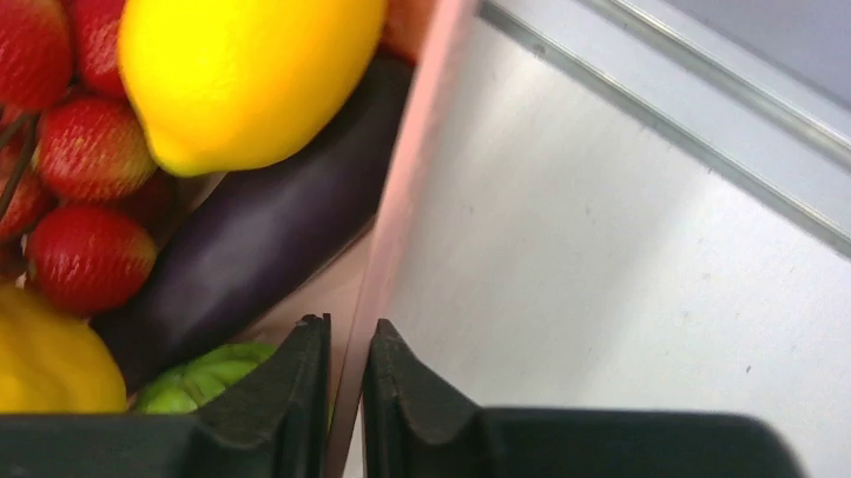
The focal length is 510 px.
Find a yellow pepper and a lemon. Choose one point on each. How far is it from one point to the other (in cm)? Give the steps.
Yellow pepper: pixel (26, 363), depth ≈ 13.0 cm
Lemon: pixel (245, 52), depth ≈ 11.7 cm
Difference across the image ≈ 9.5 cm
Depth difference = 13.0 - 11.7 = 1.3 cm
Distance = √(difference across the image² + depth difference²) = √(9.5² + 1.3²) = 9.6 cm
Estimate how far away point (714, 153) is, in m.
0.20
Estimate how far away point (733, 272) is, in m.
0.19
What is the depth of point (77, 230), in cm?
15.0
